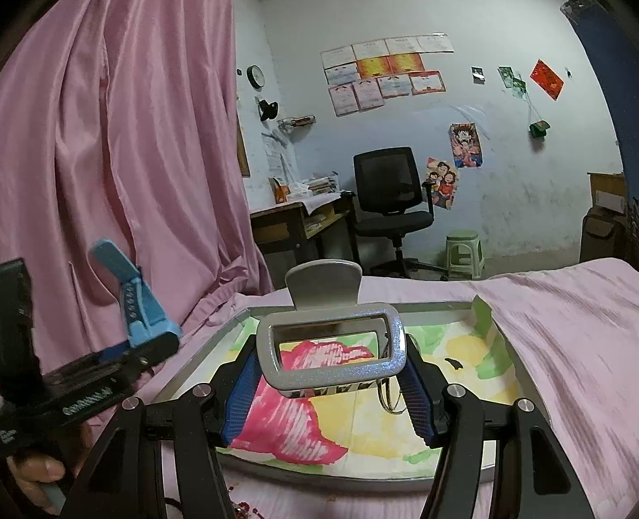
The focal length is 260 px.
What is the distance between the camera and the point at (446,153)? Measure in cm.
Maybe 168.3 cm.
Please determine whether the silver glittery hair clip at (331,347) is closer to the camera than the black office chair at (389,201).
Yes
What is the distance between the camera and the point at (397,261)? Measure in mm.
Somewhere near 1694 mm.
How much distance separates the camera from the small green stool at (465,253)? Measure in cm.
It's roughly 159.5 cm from the lens.
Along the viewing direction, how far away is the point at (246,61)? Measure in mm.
Maybe 1390 mm.
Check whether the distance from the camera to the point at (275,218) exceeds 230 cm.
No
